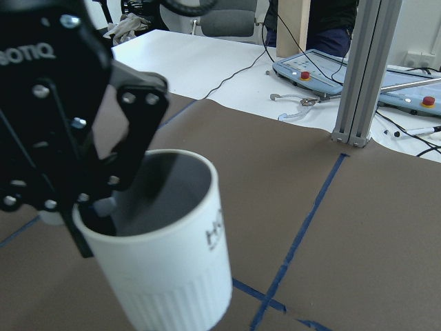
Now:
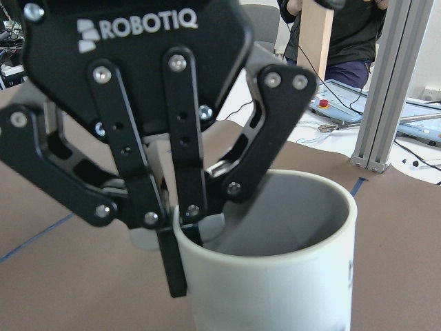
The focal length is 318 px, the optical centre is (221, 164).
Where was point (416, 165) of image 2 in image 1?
[397, 135]
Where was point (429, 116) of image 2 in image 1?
[411, 85]
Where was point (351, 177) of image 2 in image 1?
[333, 153]
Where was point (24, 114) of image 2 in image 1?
out of view
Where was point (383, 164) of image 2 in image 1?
[364, 138]
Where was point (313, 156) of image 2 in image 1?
[294, 133]
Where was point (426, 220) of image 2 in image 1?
[406, 193]
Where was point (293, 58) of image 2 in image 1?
[273, 28]
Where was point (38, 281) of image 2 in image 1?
[17, 281]
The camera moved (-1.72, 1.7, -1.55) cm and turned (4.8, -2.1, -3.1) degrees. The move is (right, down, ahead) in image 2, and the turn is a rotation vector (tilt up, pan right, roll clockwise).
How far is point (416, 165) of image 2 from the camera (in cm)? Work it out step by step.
Same point in image 1: (397, 135)
Lens distortion: small
Without the rotation = (397, 135) rotated by (-4.8, 2.1, 3.1) degrees = (413, 171)
Disparity in y = 171 − 165 = 6 px, too small to triangulate
Estimated depth ≈ 81.0 cm
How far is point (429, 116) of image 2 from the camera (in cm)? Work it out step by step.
Same point in image 1: (411, 85)
Lens distortion: small
Without the rotation = (411, 85) rotated by (-4.8, 2.1, 3.1) degrees = (427, 122)
Disparity in y = 122 − 116 = 6 px, too small to triangulate
Estimated depth ≈ 94.6 cm
